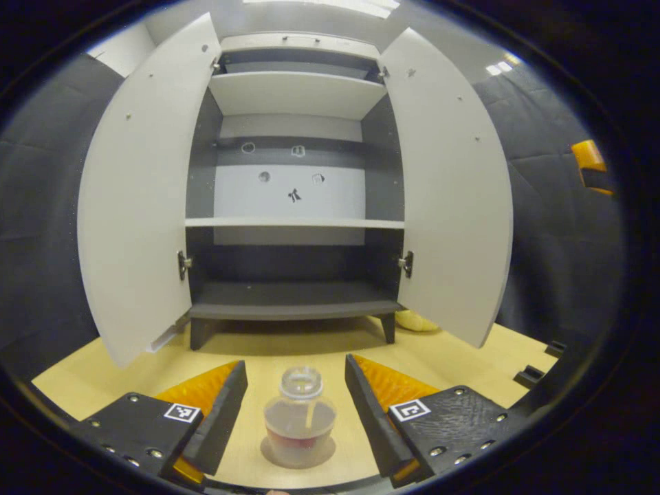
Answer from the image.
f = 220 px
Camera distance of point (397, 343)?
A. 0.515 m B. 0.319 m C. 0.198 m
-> A. 0.515 m
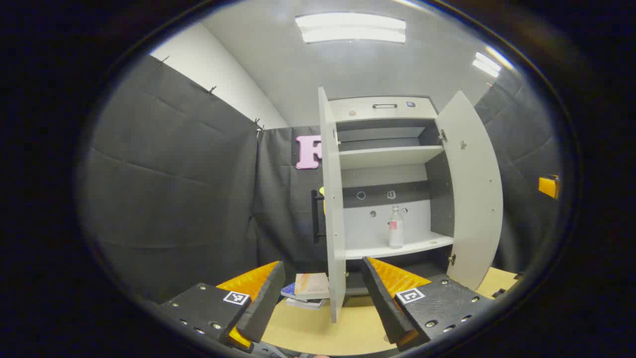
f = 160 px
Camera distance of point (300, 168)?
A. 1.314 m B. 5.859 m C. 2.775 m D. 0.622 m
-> A. 1.314 m
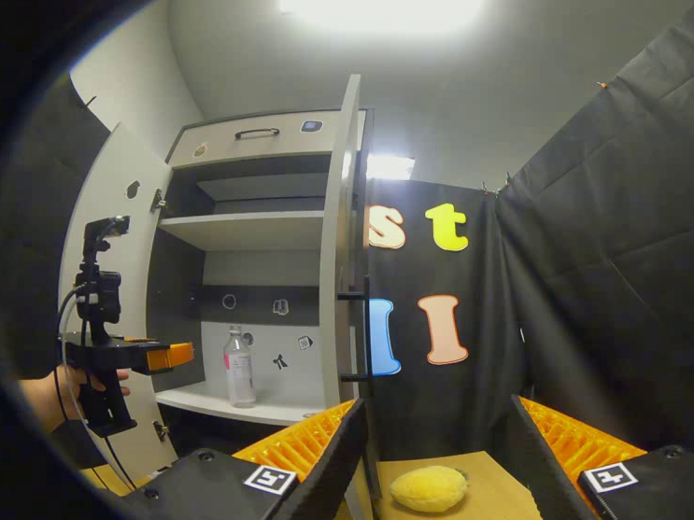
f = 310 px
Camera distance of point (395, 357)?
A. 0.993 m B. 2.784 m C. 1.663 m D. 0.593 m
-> A. 0.993 m
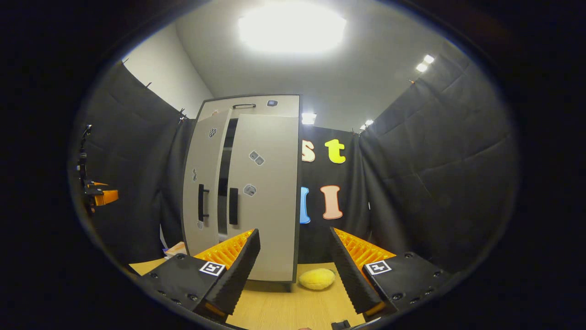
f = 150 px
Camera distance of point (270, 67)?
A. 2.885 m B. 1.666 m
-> B. 1.666 m
